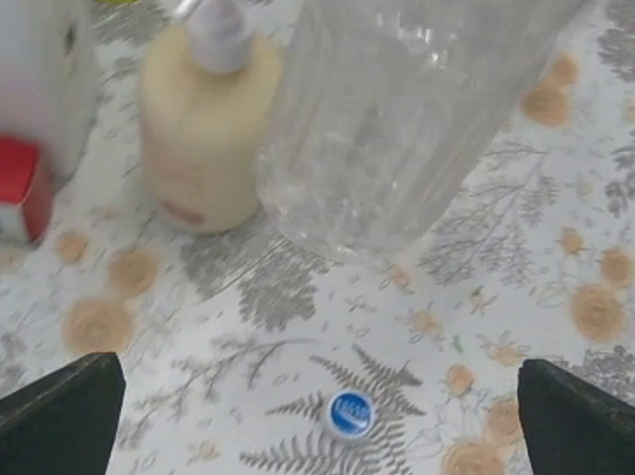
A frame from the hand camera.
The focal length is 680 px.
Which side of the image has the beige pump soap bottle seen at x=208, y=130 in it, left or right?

Left.

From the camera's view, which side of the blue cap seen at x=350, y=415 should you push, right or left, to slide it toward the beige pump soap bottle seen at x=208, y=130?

Right.

